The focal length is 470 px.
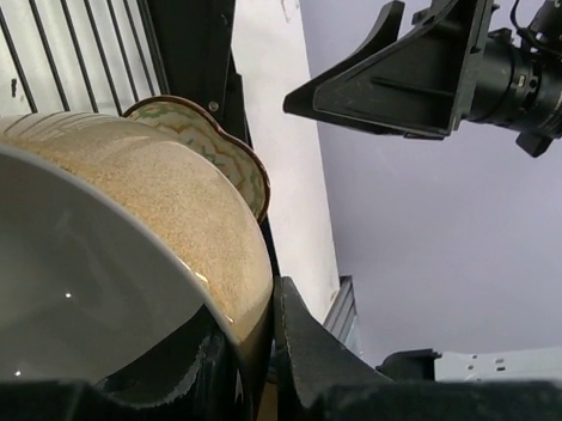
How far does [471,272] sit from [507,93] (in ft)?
1.673

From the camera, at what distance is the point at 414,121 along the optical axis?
28.1cm

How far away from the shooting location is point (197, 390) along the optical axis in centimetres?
6.8

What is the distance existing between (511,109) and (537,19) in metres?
0.064

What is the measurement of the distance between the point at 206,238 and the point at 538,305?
78.7 cm

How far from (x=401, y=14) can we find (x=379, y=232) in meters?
0.484

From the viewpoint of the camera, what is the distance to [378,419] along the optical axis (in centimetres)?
3.2

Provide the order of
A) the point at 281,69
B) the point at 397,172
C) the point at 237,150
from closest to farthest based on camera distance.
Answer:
1. the point at 237,150
2. the point at 281,69
3. the point at 397,172

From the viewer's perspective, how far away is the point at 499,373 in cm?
47.9

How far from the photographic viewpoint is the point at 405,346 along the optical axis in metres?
0.827

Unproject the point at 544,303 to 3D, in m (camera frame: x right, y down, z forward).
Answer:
(0.425, 0.149, 0.742)

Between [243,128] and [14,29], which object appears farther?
[243,128]

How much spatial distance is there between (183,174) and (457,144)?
0.687 m

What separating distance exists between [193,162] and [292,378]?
0.067 meters

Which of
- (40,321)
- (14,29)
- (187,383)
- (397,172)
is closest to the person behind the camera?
(187,383)

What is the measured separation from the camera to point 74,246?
0.503 ft

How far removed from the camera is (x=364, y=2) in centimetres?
71.6

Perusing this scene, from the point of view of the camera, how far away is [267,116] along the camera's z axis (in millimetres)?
521

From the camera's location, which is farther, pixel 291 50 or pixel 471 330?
pixel 471 330

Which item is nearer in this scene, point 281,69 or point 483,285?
point 281,69

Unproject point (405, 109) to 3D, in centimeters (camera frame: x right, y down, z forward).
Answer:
(7.5, -6.1, 27.9)

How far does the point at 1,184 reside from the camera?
0.436ft

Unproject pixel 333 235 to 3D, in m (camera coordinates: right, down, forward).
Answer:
(0.091, 0.043, 0.816)
